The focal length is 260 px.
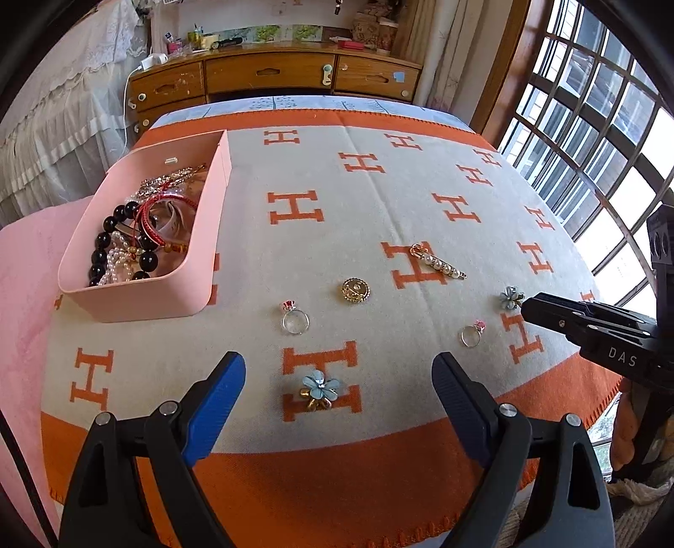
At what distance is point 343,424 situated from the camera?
0.132 metres

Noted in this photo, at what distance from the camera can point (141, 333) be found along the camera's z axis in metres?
0.142

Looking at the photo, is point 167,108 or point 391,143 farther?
point 167,108

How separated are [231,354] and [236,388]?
0.62 inches

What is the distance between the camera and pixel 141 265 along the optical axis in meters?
0.147

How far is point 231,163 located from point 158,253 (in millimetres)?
138

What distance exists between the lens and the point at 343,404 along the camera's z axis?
0.139 metres

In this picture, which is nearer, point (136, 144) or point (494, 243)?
point (494, 243)

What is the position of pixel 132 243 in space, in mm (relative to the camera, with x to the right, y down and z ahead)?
(-160, -33, 156)

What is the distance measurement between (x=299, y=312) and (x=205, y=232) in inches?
3.32

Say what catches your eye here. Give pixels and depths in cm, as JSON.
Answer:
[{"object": "pink box", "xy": [168, 295], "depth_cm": 12.9}, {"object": "H-patterned blanket", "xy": [379, 202], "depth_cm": 23.8}, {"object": "pearl pin", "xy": [438, 263], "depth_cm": 19.9}]

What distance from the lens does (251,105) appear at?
1.209 ft

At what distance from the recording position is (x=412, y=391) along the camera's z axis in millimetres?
147

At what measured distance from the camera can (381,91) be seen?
0.808m

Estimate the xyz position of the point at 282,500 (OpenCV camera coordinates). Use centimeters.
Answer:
(-2.9, 11.7, 10.4)

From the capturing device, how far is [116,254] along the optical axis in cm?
16.0

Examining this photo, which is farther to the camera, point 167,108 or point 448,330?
point 167,108

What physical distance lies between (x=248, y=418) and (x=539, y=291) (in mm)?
281
